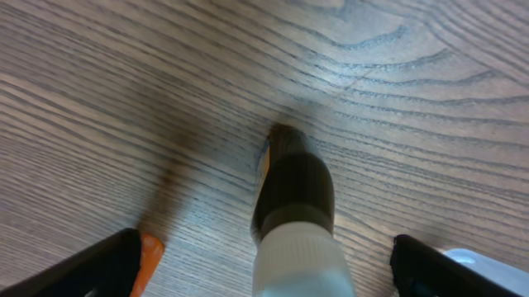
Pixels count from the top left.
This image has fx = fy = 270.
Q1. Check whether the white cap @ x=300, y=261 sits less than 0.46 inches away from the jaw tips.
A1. no

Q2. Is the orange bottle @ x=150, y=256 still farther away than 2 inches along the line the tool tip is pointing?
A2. yes

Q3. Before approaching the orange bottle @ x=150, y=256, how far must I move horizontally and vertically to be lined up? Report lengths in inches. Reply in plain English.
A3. You point straight at the orange bottle @ x=150, y=256 after moving 3.1 inches to the left and 3.0 inches down.

